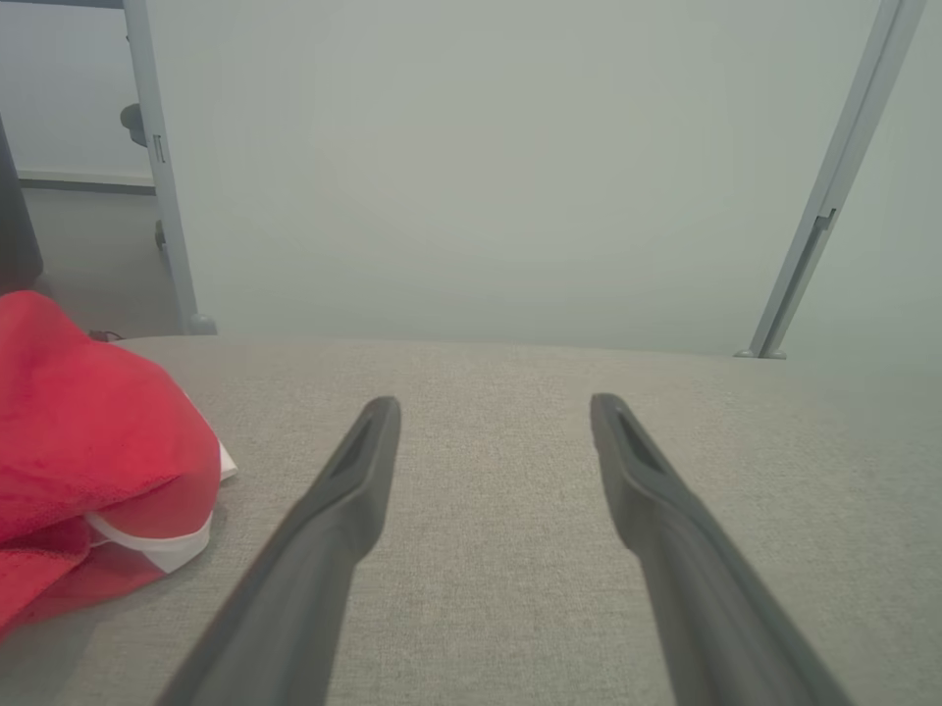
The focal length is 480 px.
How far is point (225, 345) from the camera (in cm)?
45.0
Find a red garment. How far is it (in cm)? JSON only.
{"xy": [52, 459], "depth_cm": 17.6}
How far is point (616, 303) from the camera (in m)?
0.832
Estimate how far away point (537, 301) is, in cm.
81.5
